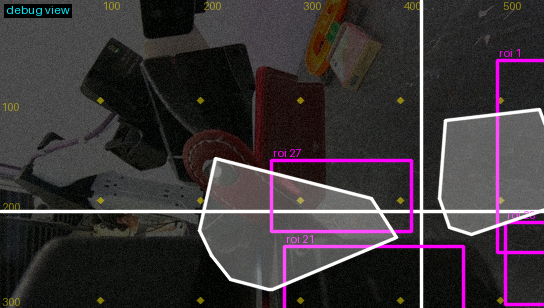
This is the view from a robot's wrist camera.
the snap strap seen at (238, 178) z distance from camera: 8.3 cm
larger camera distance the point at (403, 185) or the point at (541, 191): the point at (403, 185)
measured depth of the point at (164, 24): 22.3 cm
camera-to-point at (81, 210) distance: 48.9 cm
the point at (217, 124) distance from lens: 23.3 cm
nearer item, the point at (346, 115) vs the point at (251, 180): the point at (251, 180)
